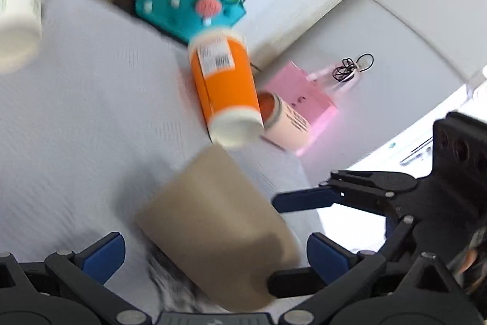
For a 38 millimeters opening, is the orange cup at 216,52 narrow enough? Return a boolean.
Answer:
False
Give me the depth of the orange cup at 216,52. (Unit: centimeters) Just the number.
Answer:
30.8
